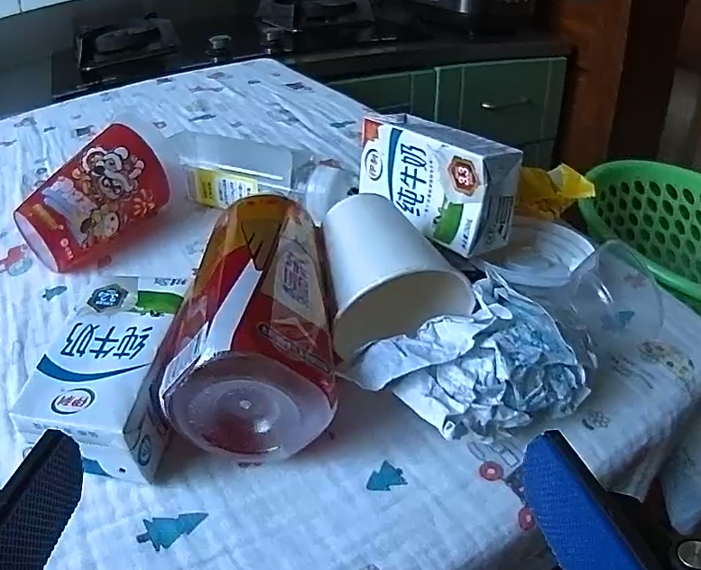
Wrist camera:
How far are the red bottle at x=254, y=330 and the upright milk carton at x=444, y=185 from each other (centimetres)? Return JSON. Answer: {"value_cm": 17.1}
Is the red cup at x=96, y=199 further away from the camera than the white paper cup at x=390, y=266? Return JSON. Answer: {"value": true}
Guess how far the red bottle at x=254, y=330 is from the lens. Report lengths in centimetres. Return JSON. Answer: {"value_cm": 21.2}
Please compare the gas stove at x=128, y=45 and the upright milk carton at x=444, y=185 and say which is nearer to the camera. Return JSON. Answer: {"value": "upright milk carton"}
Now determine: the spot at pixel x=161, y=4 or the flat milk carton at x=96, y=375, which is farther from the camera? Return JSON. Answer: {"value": "spot at pixel x=161, y=4"}
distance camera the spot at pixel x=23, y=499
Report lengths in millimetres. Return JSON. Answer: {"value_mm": 80}
